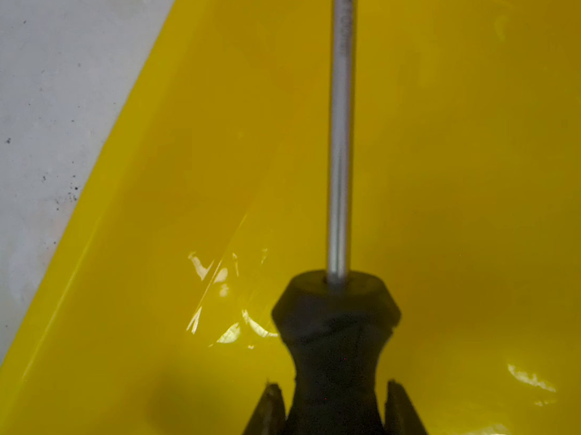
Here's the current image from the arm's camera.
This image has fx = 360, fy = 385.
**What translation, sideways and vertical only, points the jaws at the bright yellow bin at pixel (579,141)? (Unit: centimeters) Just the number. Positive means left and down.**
-8.3, -5.0

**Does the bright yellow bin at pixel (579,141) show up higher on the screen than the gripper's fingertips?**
Yep.

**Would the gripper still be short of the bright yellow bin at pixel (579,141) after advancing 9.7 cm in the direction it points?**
Nope.

